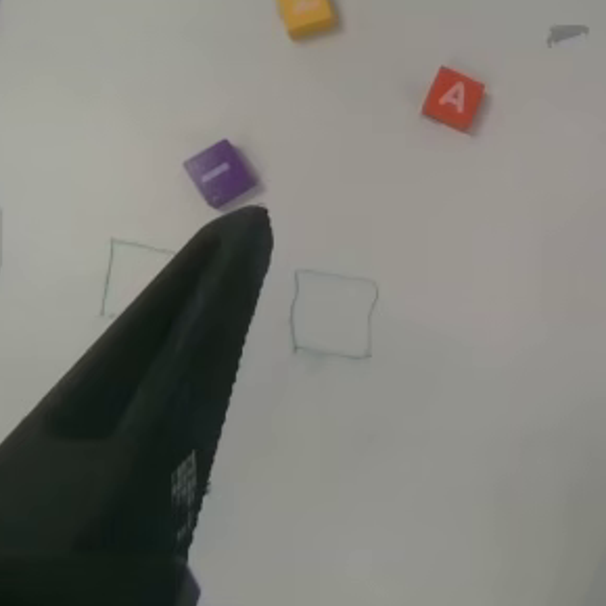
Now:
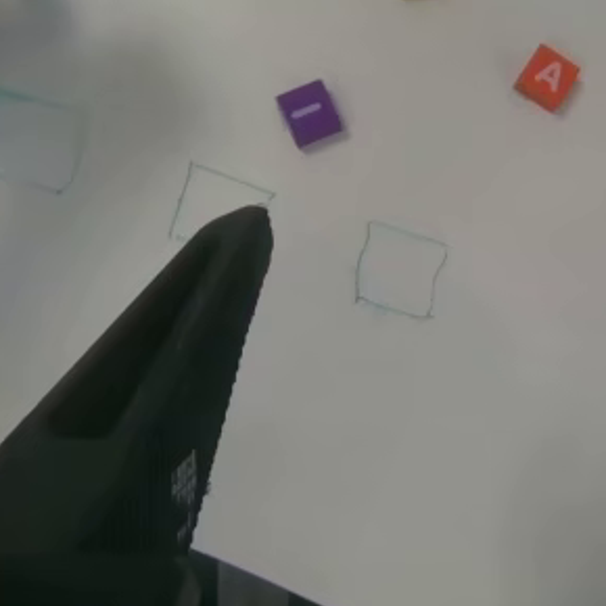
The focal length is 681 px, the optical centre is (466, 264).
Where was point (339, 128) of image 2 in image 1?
[252, 183]
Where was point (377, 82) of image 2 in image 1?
[283, 130]
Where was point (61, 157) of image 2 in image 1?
out of view
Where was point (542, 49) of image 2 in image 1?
[443, 71]
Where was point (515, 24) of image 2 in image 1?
[414, 49]
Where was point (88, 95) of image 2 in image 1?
[0, 188]
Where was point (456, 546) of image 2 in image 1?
[425, 577]
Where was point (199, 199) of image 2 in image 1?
[124, 275]
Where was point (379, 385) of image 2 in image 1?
[327, 431]
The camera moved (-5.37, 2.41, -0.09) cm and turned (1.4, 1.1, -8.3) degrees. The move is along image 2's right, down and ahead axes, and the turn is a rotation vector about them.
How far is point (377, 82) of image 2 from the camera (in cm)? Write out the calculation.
In image 1: (283, 130)
Lens distortion: small
Corrected for the turn = (283, 130) rotated by (-1.4, -1.1, 8.3) degrees = (290, 121)
Parallax in x = 290 - 377 = -87 px
Pixels from centre = 290 - 466 = -176 px
Depth = (focal length * move right - pixels from centre * move ahead) / parallax = (681 * (-5.37) - (-176) * (-0.09)) / (-87) = (-3656.97 - 15.84) / (-87) = -3672.81 / (-87) = 42.2 cm
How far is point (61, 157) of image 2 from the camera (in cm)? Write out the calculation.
In image 1: out of view, so can't triangulate
Depth ≈ 39.2 cm
